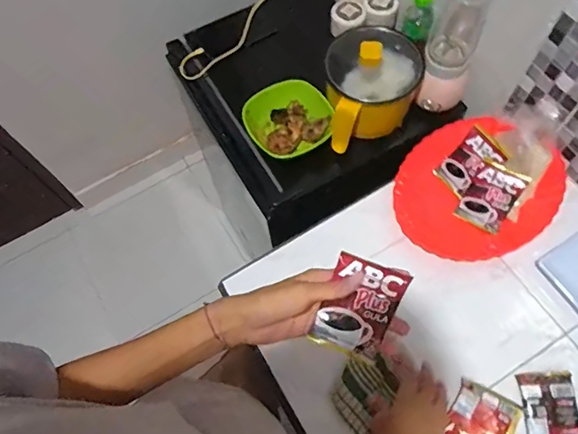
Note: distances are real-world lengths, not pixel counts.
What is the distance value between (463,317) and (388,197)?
21.7cm

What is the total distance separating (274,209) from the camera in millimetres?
840

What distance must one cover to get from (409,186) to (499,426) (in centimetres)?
36.9

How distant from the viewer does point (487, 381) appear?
2.134ft

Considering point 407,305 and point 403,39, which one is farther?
point 403,39

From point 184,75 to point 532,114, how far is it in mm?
635

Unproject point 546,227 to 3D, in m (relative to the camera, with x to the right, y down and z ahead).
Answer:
(0.395, 0.016, 0.710)

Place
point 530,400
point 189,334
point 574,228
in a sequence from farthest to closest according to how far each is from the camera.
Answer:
1. point 574,228
2. point 530,400
3. point 189,334

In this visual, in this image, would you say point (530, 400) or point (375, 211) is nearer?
point (530, 400)

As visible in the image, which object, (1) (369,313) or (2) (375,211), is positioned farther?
(2) (375,211)

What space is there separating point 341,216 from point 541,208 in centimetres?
30.8

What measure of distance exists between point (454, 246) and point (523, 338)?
6.40 inches

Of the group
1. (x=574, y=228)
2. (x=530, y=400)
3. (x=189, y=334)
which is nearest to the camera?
(x=189, y=334)

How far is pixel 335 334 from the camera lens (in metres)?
0.47

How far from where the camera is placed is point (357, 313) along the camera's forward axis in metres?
0.47

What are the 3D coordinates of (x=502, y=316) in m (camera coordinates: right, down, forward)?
(0.318, 0.148, 0.691)

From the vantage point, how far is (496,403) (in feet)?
2.05

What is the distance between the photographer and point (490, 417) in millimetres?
620

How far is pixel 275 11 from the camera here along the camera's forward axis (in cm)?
96.7

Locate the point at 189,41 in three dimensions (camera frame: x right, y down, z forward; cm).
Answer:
(-21.6, -38.1, 100.2)

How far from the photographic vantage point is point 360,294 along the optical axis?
46.3cm

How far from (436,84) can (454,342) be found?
0.45m

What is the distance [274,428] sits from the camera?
565mm
